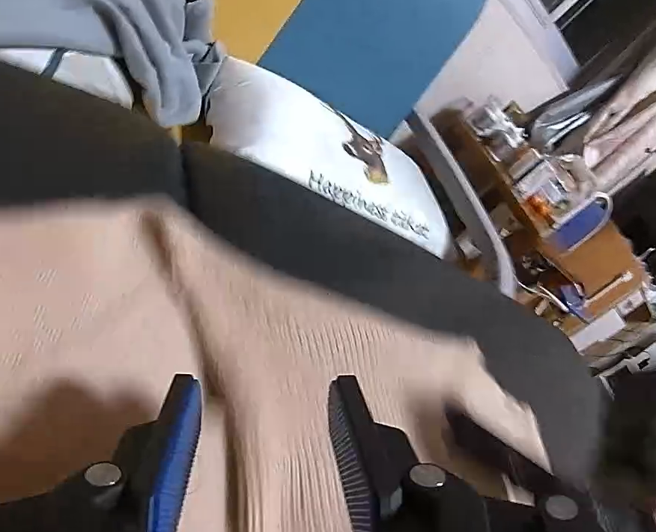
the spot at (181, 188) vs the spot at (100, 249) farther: the spot at (181, 188)
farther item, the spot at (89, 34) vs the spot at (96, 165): the spot at (89, 34)
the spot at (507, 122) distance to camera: 130 cm
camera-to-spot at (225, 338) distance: 20 cm
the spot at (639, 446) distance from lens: 18 cm
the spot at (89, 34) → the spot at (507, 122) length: 121 cm
